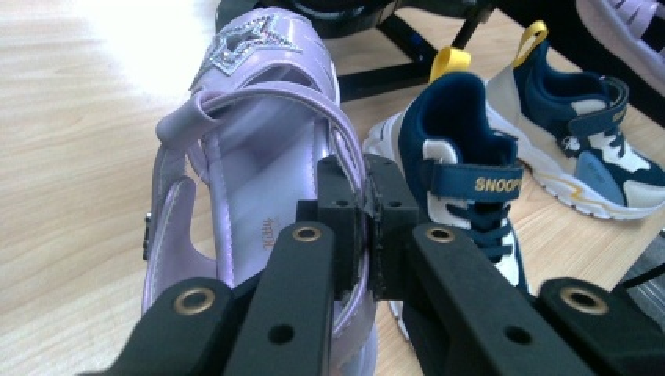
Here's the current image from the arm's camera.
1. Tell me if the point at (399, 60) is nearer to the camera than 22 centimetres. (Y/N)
N
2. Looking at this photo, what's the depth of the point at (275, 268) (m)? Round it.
0.07 metres
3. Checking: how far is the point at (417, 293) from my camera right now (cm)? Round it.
8 centimetres
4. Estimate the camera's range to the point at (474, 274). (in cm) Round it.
6 centimetres
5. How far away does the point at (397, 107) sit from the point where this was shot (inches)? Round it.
15 inches
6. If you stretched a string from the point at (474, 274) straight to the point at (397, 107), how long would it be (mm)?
332 millimetres
